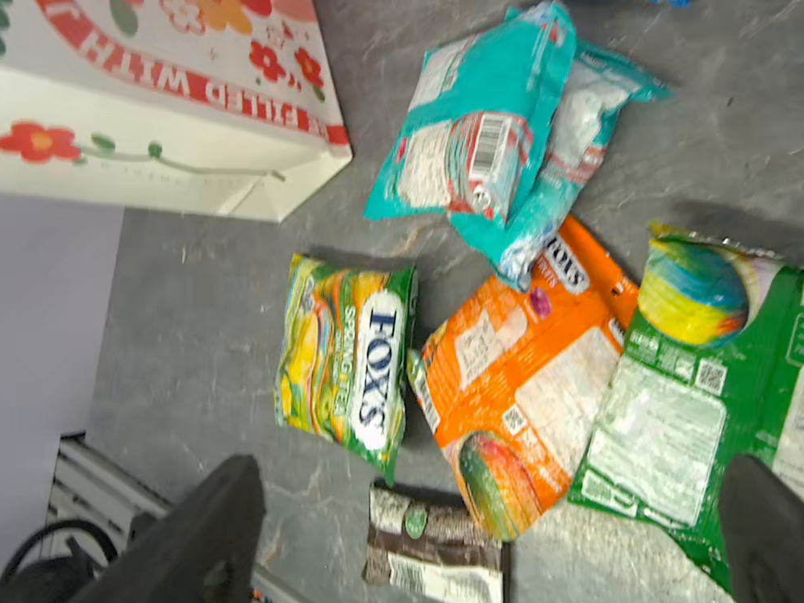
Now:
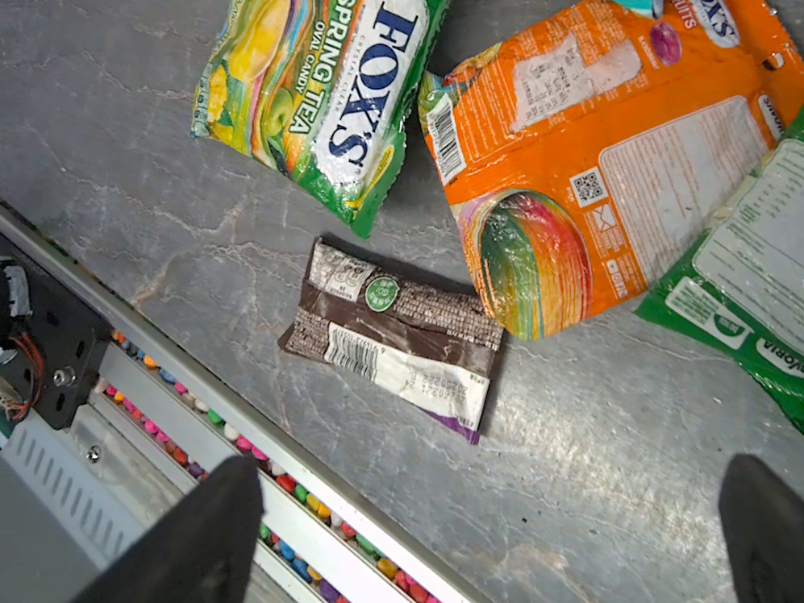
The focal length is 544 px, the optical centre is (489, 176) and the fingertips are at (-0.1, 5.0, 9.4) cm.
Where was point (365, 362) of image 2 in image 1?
[416, 580]
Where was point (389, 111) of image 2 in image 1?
[392, 382]
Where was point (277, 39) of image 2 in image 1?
[314, 349]
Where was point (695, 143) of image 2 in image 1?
[572, 370]
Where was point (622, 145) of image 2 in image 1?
[527, 384]
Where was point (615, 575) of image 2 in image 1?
out of view
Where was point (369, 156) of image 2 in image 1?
[386, 419]
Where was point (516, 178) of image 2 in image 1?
[470, 423]
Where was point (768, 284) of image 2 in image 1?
[633, 466]
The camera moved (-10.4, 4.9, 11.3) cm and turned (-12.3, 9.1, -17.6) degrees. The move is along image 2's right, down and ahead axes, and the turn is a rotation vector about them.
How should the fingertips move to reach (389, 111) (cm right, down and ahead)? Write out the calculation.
Same point in image 1: (392, 382)
Lens distortion: small
With the camera's turn undone = (392, 382) rotated by (12.3, -9.1, 17.6) degrees = (267, 214)
Shift in x = 267 − 389 = -122 px
Pixels from centre = 267 − 489 = -222 px
Depth = (focal length × move right − pixels from centre × move ahead) / shift = (544 × (-10.4) − (-222) × 11.3) / (-122) = (-5657.6 − (-2508.6)) / (-122) = -3149 / (-122) = 25.8 cm
Right of the camera ≈ -4.8 cm
Down from the camera ≈ -2.9 cm
From the fingertips = (right, down, depth) − fingertips = (-4.8, -2.9, 25.8) − (-0.1, 5.0, 9.4) = (-4.7, -7.9, 16.4) cm
Would the fingertips close on that exact spot? no
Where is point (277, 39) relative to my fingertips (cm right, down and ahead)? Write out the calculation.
Same point in image 1: (314, 349)
Lens distortion: small, but non-square pixels can throw off triangulation
Depth by eye ≈ 28.3 cm
Right of the camera ≈ -11.1 cm
Down from the camera ≈ -6.7 cm
From the fingertips = (right, down, depth) − fingertips = (-11.1, -6.7, 28.3) − (-0.1, 5.0, 9.4) = (-11.0, -11.7, 18.9) cm
Would the fingertips close on that exact spot? no
